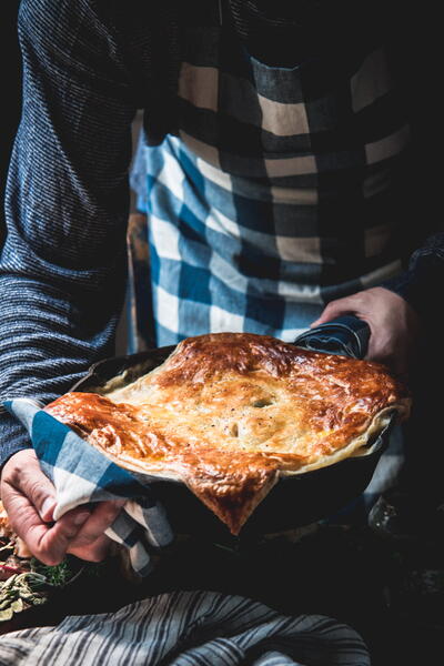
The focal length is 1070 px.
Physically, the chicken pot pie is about 288 mm in length.
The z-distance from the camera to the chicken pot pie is 889 mm.
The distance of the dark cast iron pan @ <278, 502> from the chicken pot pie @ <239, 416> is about 105 mm.
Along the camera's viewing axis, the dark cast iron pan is 806 mm out.
